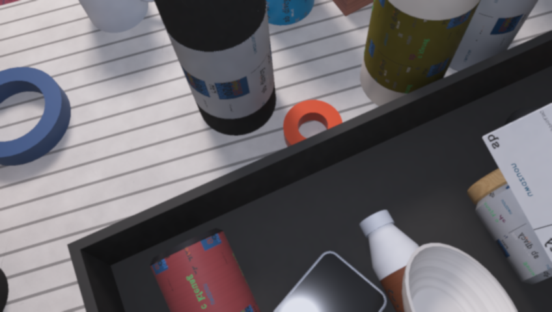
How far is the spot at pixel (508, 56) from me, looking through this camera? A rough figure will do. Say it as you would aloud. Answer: Forty-seven centimetres.
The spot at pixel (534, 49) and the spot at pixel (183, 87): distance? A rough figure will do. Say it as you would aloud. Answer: Thirty-seven centimetres.
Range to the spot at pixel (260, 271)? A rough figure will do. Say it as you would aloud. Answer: Forty-seven centimetres.
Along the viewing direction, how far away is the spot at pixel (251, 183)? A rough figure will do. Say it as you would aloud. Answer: Forty-six centimetres.
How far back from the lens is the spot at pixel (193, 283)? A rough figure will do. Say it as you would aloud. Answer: Thirty-eight centimetres.
